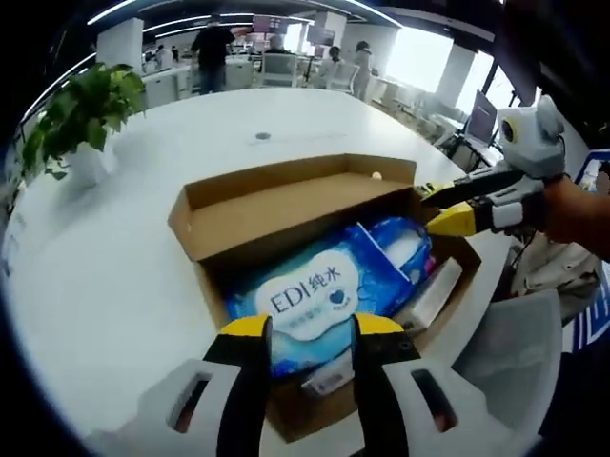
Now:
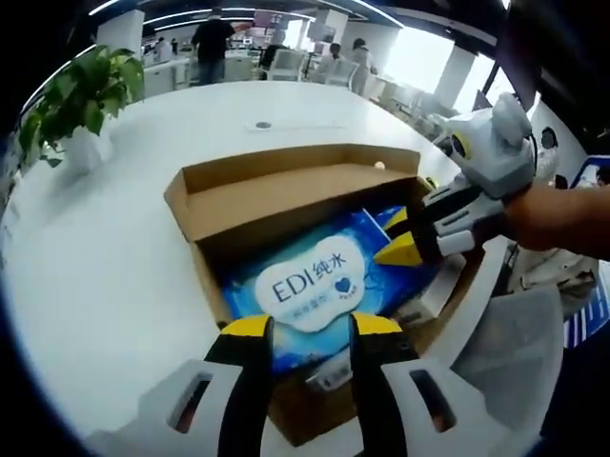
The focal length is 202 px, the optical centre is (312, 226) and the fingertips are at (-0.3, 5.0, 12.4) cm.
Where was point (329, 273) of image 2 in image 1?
[324, 285]
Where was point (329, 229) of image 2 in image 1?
[325, 244]
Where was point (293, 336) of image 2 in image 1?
[289, 344]
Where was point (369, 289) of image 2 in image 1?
[362, 300]
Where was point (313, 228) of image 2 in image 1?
[310, 243]
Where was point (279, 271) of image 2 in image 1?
[277, 285]
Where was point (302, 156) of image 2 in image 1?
[302, 168]
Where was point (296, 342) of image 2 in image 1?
[293, 349]
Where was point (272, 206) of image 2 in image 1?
[269, 224]
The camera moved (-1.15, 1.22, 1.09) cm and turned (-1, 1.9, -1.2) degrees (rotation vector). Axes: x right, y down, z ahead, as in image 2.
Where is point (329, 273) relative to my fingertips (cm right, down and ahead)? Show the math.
Same point in image 1: (324, 285)
Lens distortion: small
Without the rotation = (324, 285) rotated by (1, -1.9, 1.2) degrees = (316, 281)
Shift in x = 316 − 329 = -13 px
Pixels from centre = 316 − 312 = 4 px
Depth = (focal length × move right − pixels from centre × move ahead) ÷ shift = (202 × (-1.15) − 4 × 1.09) ÷ (-13) = (-232.3 − 4.36) ÷ (-13) = -236.66 ÷ (-13) = 18.2 cm
Right of the camera = (x − centre x) × depth ÷ focal length = (329 − 312) × 18.2 ÷ 202 = 1.5 cm
Down from the camera = (y − centre y) × depth ÷ focal length = (273 − 226) × 18.2 ÷ 202 = 4.2 cm
Offset = (right, down, depth) − fingertips = (1.5, 4.2, 18.2) − (-0.3, 5.0, 12.4) = (1.8, -0.8, 5.8) cm
Is that point where the fingertips would close? no
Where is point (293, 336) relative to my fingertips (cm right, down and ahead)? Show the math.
Same point in image 1: (289, 344)
Lens distortion: noticeable, but triangulation still works here
Without the rotation = (289, 344) rotated by (1, -1.9, 1.2) degrees = (280, 339)
Shift in x = 280 − 293 = -13 px
Pixels from centre = 280 − 312 = -32 px
Depth = (focal length × move right − pixels from centre × move ahead) ÷ shift = (202 × (-1.15) − (-32) × 1.09) ÷ (-13) = (-232.3 − (-34.88)) ÷ (-13) = -197.42 ÷ (-13) = 15.2 cm
Right of the camera ≈ -1.6 cm
Down from the camera ≈ 9.3 cm
Offset = (right, down, depth) − fingertips = (-1.6, 9.3, 15.2) − (-0.3, 5.0, 12.4) = (-1.3, 4.3, 2.8) cm
Is that point where the fingertips would close? no
